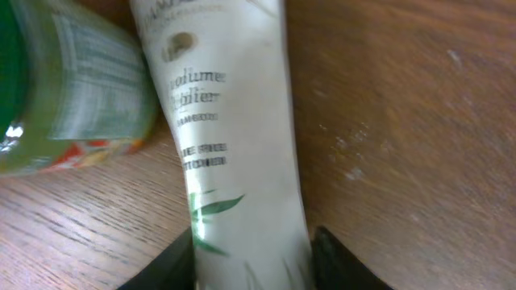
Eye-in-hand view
the green-lidded jar at pixel (79,101) lateral displacement from the jaws: 54 mm left
forward distance from the jaw tips along the tool axis to the green-lidded jar at pixel (79,101): 6 mm
Hand cam up/down from the gripper's centerline for the green-lidded jar at pixel (79,101): up
